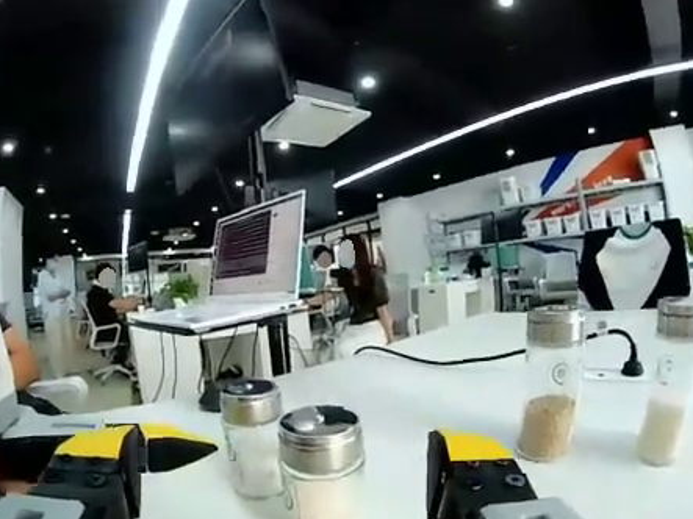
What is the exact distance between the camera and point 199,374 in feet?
5.271

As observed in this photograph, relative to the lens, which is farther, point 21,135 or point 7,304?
point 7,304

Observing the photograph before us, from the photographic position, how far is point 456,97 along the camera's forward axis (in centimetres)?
349.6

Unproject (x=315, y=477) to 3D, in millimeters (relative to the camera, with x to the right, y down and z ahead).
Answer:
(-11, 105, 134)

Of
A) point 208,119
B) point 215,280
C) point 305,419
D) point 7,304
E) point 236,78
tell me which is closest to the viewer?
point 305,419

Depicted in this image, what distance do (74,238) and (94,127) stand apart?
10.413 ft

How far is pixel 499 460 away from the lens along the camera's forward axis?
77mm

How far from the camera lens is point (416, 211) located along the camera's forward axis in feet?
19.066

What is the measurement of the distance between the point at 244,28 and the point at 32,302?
587.2cm

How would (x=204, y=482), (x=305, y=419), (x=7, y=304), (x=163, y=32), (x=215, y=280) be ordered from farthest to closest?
(x=7, y=304), (x=163, y=32), (x=215, y=280), (x=204, y=482), (x=305, y=419)

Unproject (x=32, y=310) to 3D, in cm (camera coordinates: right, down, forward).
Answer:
(-507.2, 74.1, 352.5)

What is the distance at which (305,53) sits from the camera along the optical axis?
2571 millimetres

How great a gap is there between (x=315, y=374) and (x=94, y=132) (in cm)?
389.2

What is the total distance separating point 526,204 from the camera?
4.502m

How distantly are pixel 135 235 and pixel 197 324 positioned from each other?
20.046 feet

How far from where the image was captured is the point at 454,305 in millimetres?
3329

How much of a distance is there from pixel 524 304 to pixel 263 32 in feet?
14.657

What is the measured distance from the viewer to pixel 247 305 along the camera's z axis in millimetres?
655

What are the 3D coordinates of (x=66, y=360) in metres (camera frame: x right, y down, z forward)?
(-3.223, 1.153, 2.696)

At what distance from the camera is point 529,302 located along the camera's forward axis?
383.0cm

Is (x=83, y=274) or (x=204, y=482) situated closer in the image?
(x=204, y=482)

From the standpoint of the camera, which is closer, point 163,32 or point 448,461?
point 448,461

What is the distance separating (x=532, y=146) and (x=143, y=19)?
5236 millimetres
